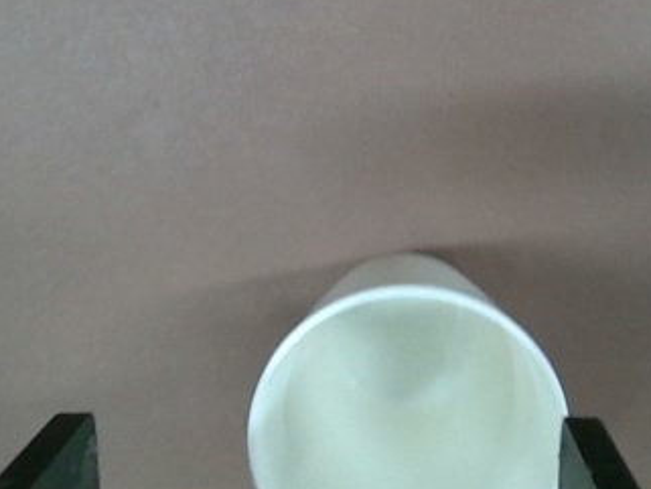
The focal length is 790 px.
1. In the actual world, the spot at (331, 197) is how far from the cup seen at (410, 449)? Reply in plain English.
A straight line from the spot at (331, 197) to the cup seen at (410, 449) would be 0.084m long.
2. how far away is the cup seen at (410, 449) from the camera in this shot
Reply in plain English.
Along the camera's viewing axis, the cup seen at (410, 449) is 0.253m out.
3. Find the distance between the spot at (331, 197) and the camera. Reply in plain English.
The spot at (331, 197) appears at a camera distance of 0.265m.
4. I'd like the distance from the camera to the spot at (13, 159). Reply in plain English.
The estimated depth of the spot at (13, 159) from the camera is 0.271m.
5. What distance separates the spot at (617, 402) from the spot at (13, 159)? Reply in plain English.
As the crow flies, the spot at (617, 402) to the spot at (13, 159) is 0.222m.
